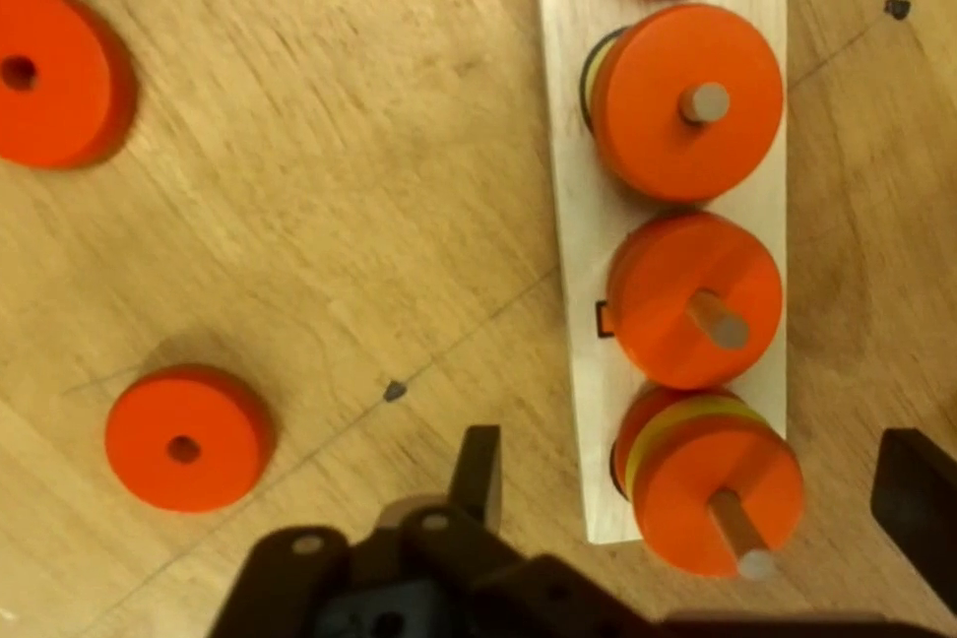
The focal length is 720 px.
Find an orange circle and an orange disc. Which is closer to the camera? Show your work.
Orange circle: pixel (695, 45), depth: about 13.6 cm
Orange disc: pixel (187, 419), depth: about 17.0 cm
Depths: 13.6 < 17.0
Answer: orange circle
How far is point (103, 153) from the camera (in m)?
0.159
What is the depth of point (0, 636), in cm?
19.3
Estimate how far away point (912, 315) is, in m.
0.192
